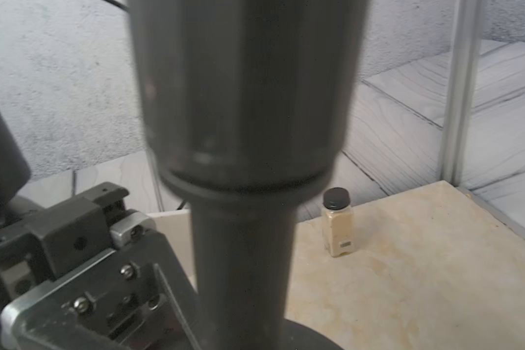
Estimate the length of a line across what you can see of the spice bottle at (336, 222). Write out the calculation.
Actual size ≈ 11.2 cm
Endpoints: (334, 187), (339, 255)
Apparent size = sqrt((339 - 334)^2 + (255 - 187)^2) = 68 px
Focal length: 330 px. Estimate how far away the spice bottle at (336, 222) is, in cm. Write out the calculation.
Distance = focal length * actual size / apparent size = 330 * 11.2 / 68 = 54.4 cm
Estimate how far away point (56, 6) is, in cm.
43.5
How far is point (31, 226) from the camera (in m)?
0.13
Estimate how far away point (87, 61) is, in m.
0.47
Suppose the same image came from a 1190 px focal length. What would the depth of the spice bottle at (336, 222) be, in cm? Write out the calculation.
Distance = focal length * actual size / apparent size = 1190 * 11.2 / 68 = 196.0 cm
